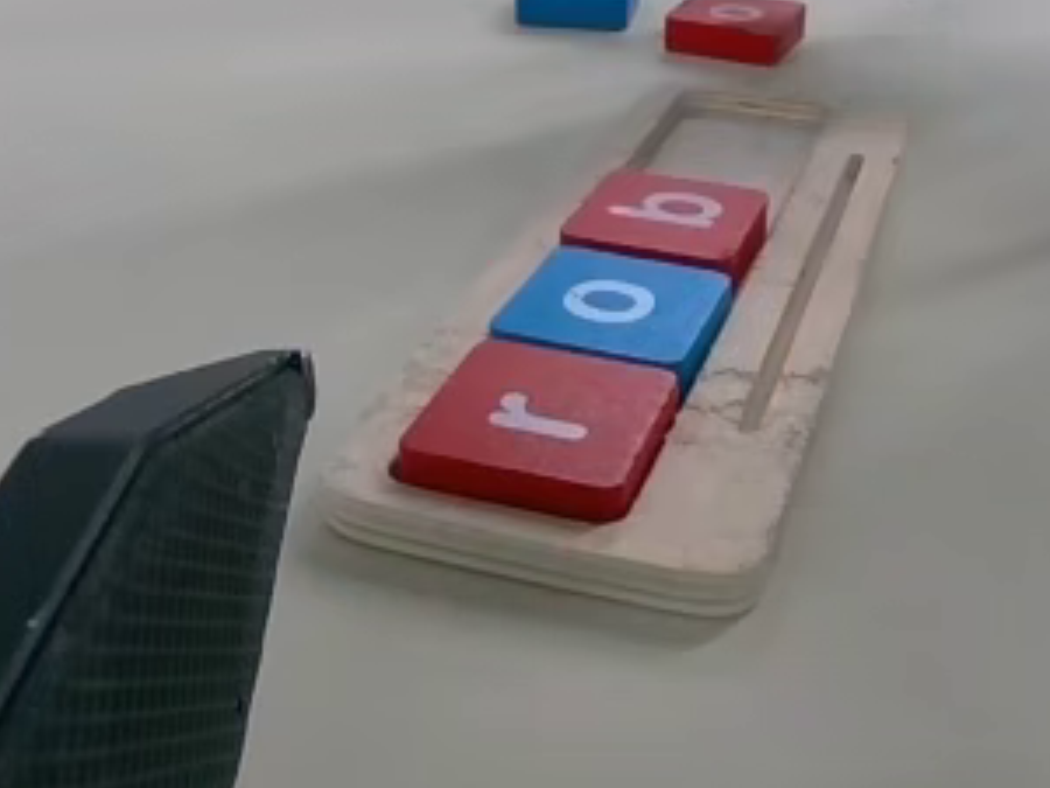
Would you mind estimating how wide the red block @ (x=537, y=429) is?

The red block @ (x=537, y=429): about 1.3 inches.

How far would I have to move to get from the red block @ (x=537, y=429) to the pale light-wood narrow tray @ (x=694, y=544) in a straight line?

Close to 1.2 inches.

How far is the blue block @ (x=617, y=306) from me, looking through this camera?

Close to 8.9 inches.

